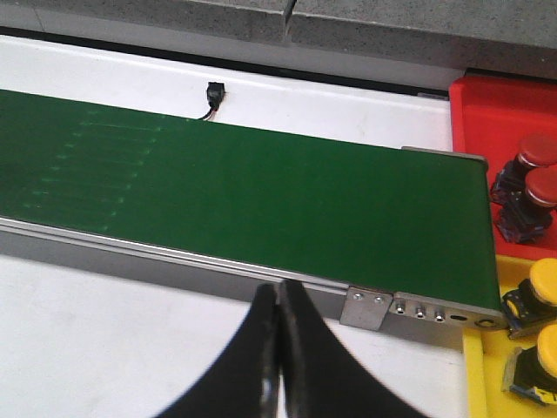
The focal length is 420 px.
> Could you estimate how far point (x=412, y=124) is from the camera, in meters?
0.520 m
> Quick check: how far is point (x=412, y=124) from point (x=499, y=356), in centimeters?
27.8 cm
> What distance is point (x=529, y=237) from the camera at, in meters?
0.396 m
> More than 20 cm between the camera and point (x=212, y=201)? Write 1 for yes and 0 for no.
1
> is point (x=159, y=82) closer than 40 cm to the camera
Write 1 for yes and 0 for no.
0
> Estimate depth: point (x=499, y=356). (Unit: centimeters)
35.0 cm
